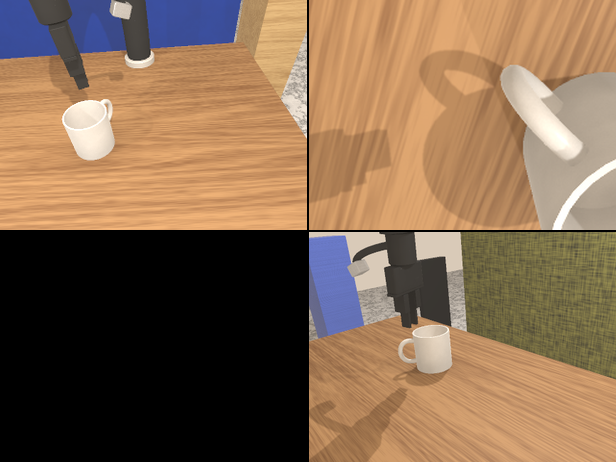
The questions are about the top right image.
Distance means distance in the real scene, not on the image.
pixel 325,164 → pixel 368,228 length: 4.5 centimeters
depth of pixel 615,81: 21.1 centimeters
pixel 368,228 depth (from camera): 26.1 centimeters
